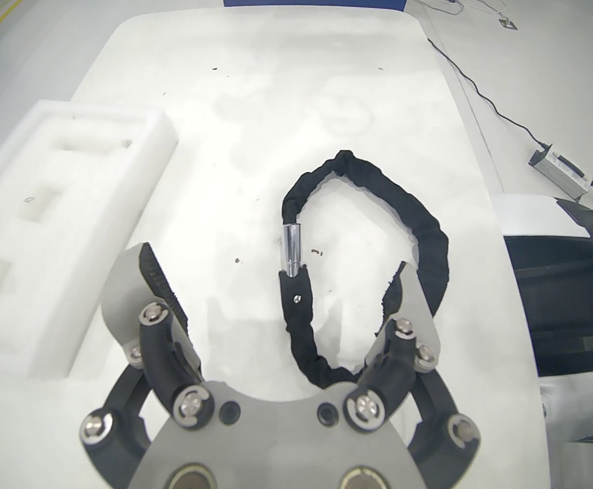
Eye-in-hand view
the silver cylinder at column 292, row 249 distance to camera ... 0.21m.
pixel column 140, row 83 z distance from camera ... 0.34m.
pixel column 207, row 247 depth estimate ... 0.24m.
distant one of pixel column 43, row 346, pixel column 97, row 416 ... Pixel column 43, row 346.
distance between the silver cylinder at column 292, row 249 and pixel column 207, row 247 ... 0.10m.
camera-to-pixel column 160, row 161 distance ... 0.27m.
